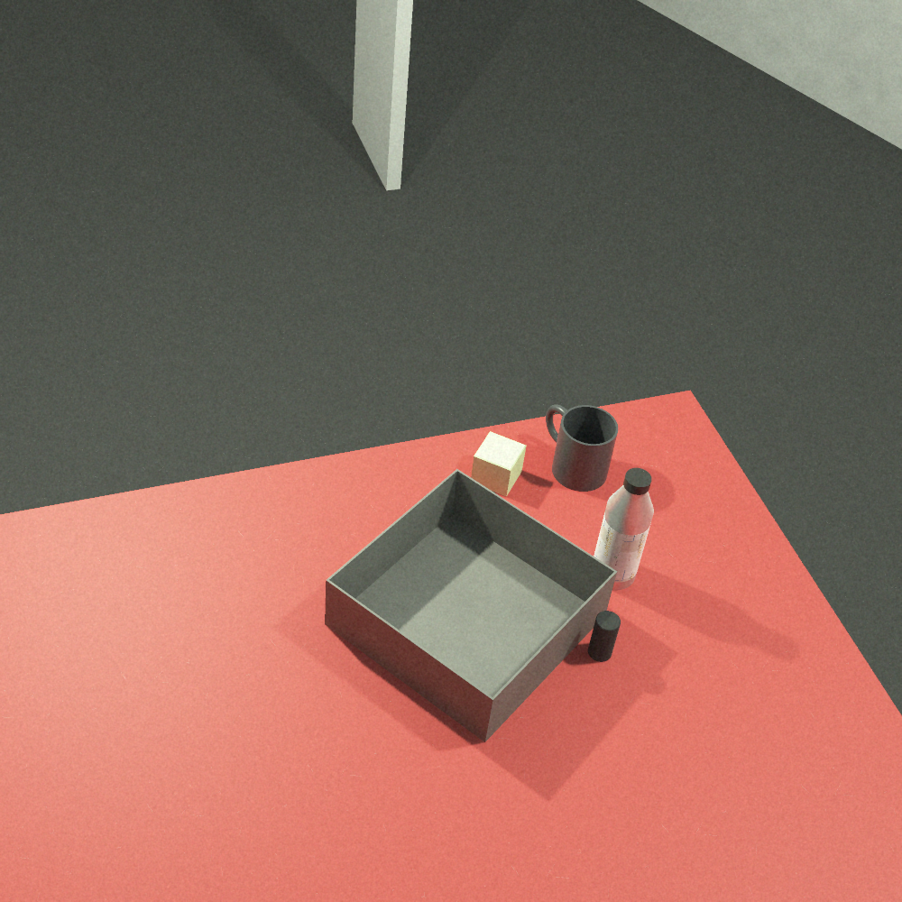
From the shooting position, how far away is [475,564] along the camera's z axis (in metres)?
1.619

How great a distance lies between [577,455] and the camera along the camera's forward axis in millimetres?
1678

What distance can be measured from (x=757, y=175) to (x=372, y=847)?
2680 millimetres

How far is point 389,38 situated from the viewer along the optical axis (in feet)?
10.356

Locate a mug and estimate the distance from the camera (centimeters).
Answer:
(577,456), 167.9 centimeters

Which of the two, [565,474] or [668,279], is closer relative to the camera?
[565,474]

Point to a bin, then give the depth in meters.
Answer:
(468,602), 1.578 meters

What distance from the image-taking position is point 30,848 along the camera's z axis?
1323 millimetres

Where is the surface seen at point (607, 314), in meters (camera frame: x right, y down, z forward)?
(0.365, -0.319, 3.146)

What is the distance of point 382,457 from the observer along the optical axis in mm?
1734

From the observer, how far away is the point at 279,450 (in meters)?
2.752

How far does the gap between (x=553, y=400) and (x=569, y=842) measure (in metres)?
1.633

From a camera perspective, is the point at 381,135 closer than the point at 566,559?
No

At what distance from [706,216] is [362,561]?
7.190 ft

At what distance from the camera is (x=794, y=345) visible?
3.123m

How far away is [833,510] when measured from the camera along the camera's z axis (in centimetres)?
276.5

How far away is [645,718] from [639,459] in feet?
1.316

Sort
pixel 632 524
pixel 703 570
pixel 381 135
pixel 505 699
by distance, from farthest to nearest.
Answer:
1. pixel 381 135
2. pixel 703 570
3. pixel 632 524
4. pixel 505 699

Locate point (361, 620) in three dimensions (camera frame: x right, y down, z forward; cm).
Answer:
(-9.9, 18.6, 148.1)
